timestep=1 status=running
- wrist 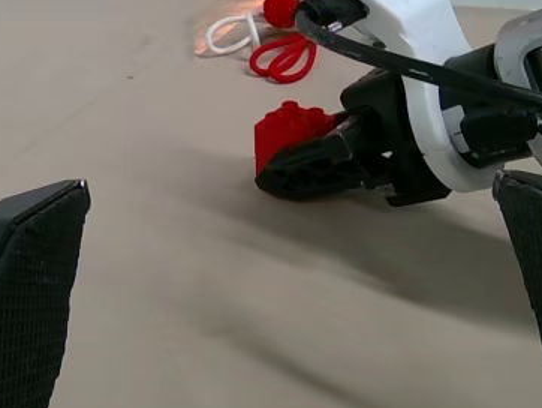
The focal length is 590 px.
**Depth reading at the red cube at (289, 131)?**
11.2 in.

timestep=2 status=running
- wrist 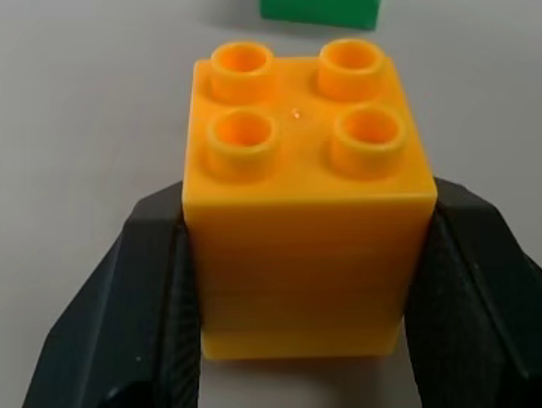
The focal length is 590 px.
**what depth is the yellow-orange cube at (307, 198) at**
3.0 in.

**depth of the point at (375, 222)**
3.1 in.

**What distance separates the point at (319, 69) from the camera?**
3.6 in.

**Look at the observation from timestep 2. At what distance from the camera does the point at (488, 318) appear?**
2.6 in.

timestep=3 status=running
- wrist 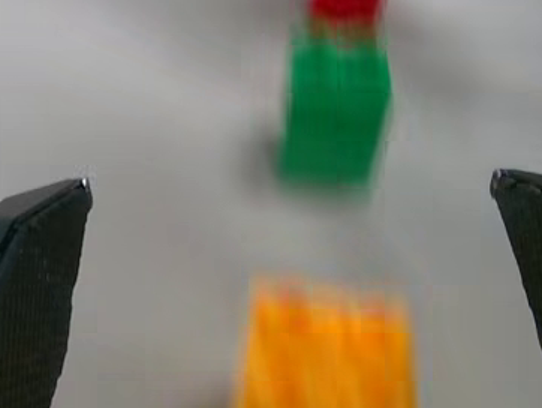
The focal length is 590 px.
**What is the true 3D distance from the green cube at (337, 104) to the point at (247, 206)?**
1.7 in.

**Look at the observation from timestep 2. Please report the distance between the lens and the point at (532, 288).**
2.6 in.

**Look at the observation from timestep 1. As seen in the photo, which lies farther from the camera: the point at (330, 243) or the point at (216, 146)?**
The point at (216, 146).

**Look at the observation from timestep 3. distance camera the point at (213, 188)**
7.4 in.

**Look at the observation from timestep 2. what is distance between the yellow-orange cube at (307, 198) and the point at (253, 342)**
1.2 in.

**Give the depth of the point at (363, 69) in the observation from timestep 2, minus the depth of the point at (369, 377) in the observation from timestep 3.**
-1.1 in.

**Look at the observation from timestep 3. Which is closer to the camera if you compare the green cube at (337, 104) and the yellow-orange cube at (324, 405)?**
The yellow-orange cube.

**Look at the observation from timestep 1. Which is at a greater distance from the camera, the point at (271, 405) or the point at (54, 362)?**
The point at (271, 405).

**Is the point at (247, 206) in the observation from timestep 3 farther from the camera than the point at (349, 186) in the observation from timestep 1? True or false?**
False.

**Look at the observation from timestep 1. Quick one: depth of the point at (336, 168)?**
10.6 in.

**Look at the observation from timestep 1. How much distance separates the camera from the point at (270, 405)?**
8.1 in.

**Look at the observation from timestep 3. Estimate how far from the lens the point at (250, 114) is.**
8.4 in.

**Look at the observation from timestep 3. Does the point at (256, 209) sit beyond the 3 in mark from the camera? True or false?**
True.

